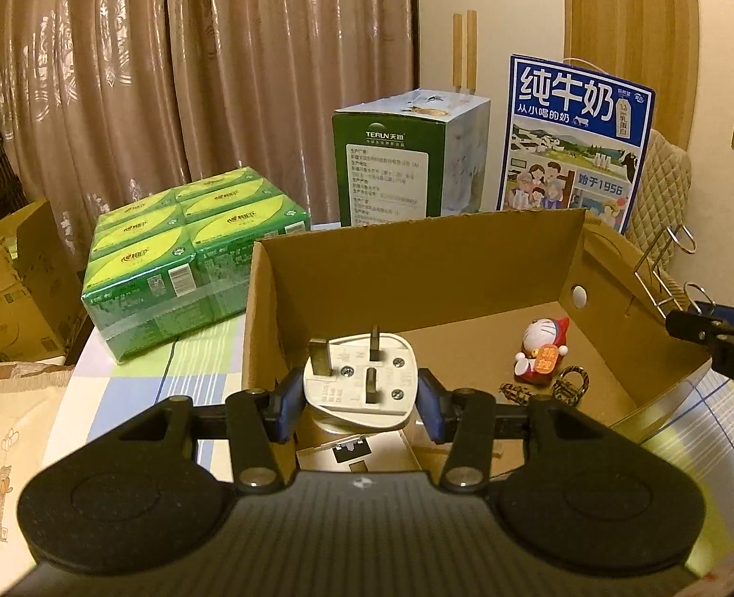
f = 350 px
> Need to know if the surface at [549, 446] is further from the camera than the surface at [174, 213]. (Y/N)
N
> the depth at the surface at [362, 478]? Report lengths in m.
Somewhere near 0.06 m.
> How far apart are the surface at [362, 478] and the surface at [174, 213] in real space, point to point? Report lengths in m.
That's roughly 0.44 m.
